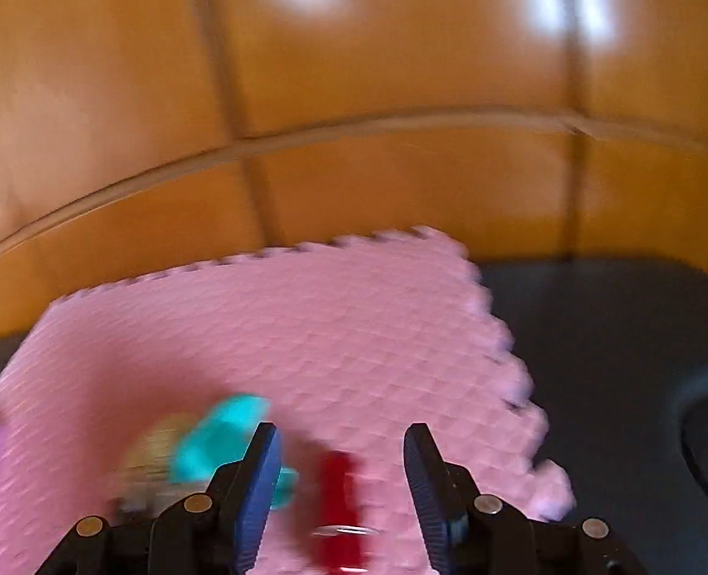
Between the red cylinder located at (340, 511) and pixel (511, 336), which is at greater depth?
pixel (511, 336)
How long would a straight line from the pink mat located at (350, 335) to the red cylinder located at (340, 511) be (mm)? A rough figure will do.
161
For pixel (459, 476) and pixel (644, 484), which is farther from the camera?
pixel (644, 484)
quick check: pixel (276, 21) or pixel (556, 473) closer to cam?
pixel (556, 473)
Compare pixel (281, 127) with pixel (520, 315): which one is closer to the camera?
pixel (520, 315)
Could you tell me how far apart pixel (276, 21) and pixel (520, 315) really are (mm)? A rough figure will do.
370
Tell me the distance from the camera to the pink mat located at (350, 335). I need it in mm. A rough figure will do.
304
